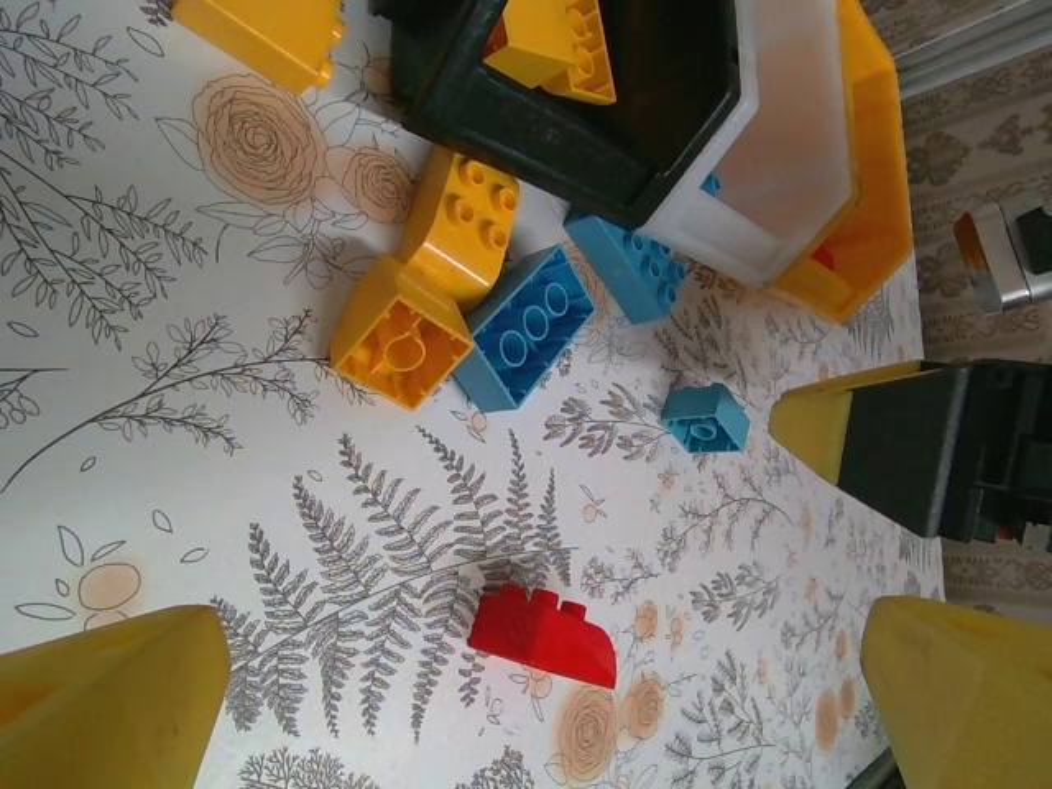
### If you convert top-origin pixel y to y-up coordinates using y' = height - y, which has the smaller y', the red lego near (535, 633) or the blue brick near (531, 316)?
the red lego

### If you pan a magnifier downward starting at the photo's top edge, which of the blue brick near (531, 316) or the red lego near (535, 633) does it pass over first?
the blue brick

